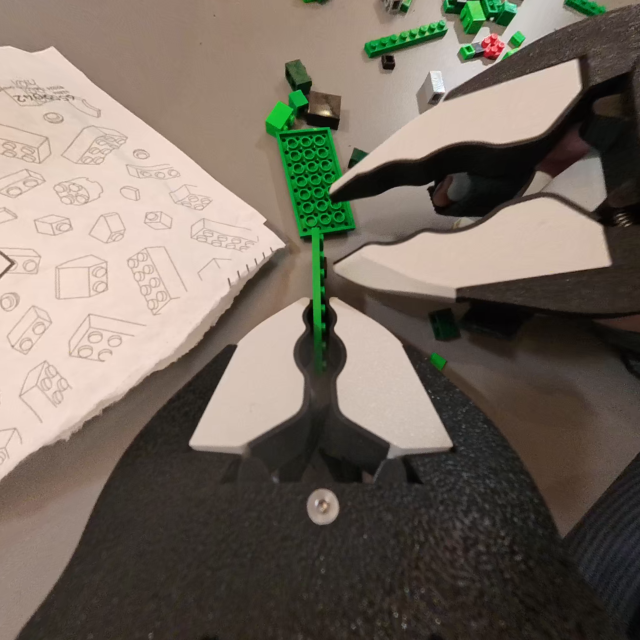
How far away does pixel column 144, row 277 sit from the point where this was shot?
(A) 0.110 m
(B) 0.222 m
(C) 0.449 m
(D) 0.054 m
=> (A) 0.110 m
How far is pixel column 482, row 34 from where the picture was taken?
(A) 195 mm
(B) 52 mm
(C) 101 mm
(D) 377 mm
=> (A) 195 mm
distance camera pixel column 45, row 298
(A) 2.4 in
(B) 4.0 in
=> (B) 4.0 in
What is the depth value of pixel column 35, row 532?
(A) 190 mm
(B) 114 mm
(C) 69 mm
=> (B) 114 mm
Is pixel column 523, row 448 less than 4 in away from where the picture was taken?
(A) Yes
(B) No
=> (B) No
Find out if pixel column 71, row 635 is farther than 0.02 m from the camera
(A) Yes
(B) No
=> (A) Yes
